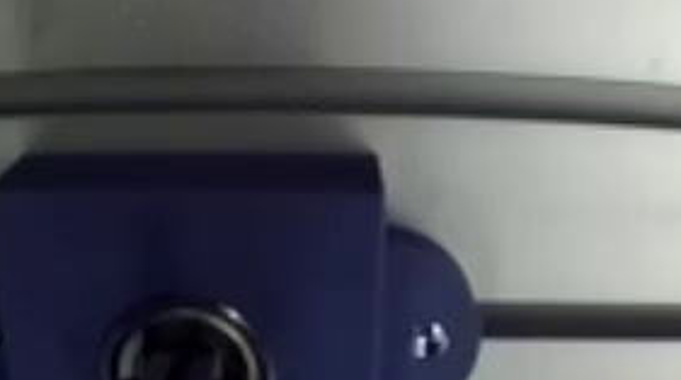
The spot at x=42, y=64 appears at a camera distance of 0.18 metres.
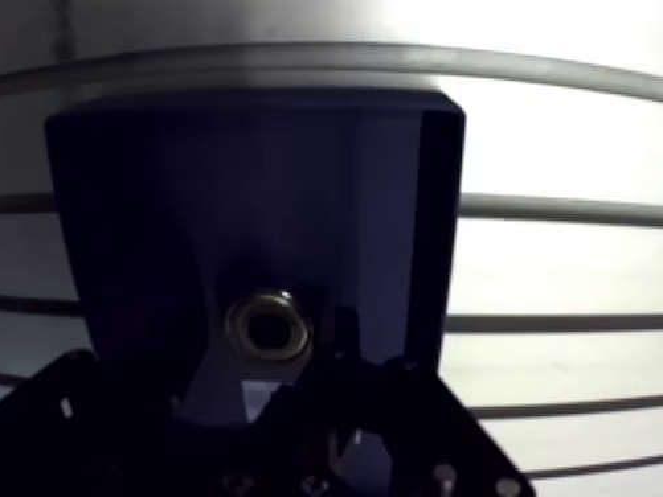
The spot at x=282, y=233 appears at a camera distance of 0.17 metres.
